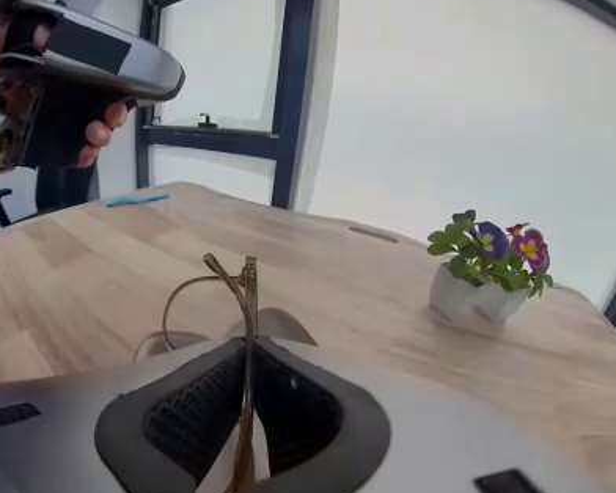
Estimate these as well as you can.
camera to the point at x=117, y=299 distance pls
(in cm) 23.3 centimeters from the camera.
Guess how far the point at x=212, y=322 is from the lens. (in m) About 0.253 meters from the camera.
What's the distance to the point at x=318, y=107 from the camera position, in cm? Its depth is about 85.7 centimeters.
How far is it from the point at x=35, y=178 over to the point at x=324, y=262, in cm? Close to 140.0 centimeters.
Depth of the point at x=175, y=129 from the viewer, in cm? The depth is 98.4 centimeters.
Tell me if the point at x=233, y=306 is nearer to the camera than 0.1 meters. No
